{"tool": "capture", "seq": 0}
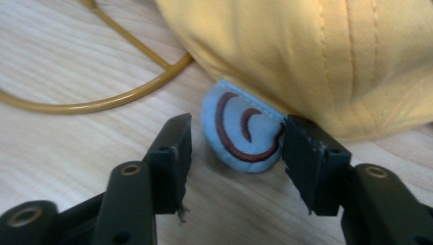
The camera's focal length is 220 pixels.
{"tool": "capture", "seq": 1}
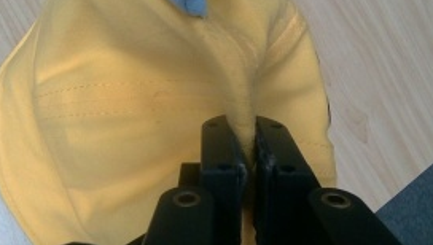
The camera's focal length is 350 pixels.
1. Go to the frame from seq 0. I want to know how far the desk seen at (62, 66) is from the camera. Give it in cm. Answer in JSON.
{"result_cm": 13.4}
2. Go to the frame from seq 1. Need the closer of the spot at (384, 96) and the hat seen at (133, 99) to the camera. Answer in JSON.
{"result": "hat seen at (133, 99)"}
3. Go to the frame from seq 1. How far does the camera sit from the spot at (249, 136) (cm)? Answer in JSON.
{"result_cm": 10.5}
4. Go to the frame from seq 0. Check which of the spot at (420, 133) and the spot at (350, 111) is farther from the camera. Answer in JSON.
{"result": "spot at (420, 133)"}
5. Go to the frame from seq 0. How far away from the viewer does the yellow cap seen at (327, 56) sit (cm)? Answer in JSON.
{"result_cm": 7.2}
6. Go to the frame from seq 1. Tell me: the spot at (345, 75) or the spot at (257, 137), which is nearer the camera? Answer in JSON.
{"result": "spot at (257, 137)"}
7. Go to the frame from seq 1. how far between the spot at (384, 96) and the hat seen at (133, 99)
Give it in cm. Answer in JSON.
{"result_cm": 30.7}
